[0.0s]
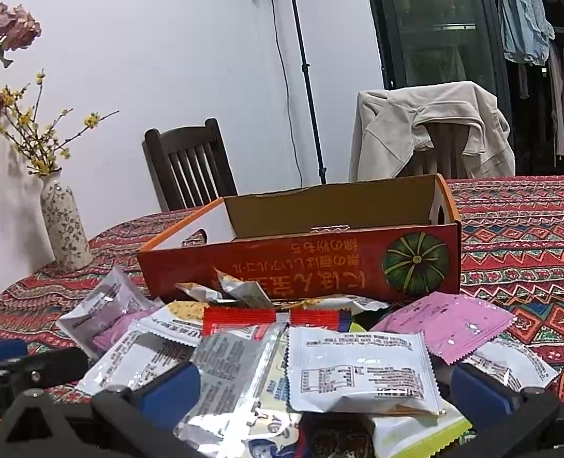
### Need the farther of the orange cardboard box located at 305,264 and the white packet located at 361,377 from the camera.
the orange cardboard box

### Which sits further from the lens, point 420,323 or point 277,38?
point 277,38

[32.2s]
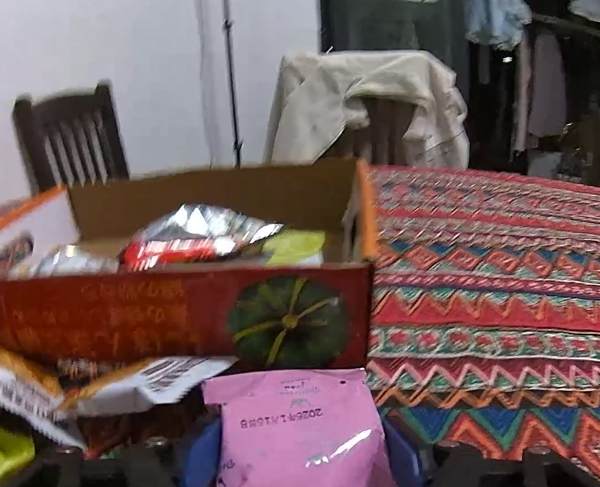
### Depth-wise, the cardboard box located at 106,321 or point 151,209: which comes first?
the cardboard box located at 106,321

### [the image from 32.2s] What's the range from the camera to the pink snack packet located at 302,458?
4.4 inches

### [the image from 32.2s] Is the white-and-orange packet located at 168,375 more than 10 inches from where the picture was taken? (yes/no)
no

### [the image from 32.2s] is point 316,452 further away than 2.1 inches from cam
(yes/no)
yes

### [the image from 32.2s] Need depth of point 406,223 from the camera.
16.7 inches

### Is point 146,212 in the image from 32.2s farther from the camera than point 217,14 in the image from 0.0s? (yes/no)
no

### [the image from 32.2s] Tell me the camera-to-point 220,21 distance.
64.4 inches

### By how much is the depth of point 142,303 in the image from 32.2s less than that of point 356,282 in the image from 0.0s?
5.4 inches

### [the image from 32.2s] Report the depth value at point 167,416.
7.4 inches

